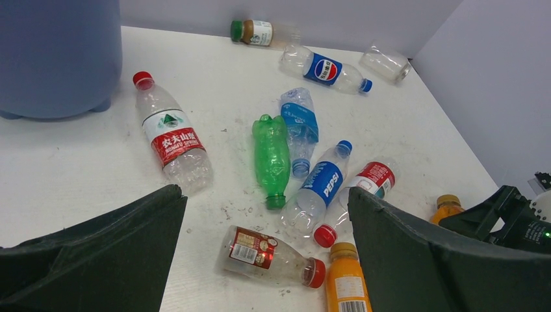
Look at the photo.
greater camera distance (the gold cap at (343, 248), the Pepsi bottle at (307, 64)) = Pepsi bottle
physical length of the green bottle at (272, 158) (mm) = 157
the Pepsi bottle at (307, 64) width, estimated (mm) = 56
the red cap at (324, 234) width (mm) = 31
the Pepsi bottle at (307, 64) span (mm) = 232
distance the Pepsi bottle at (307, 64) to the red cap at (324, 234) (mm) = 399
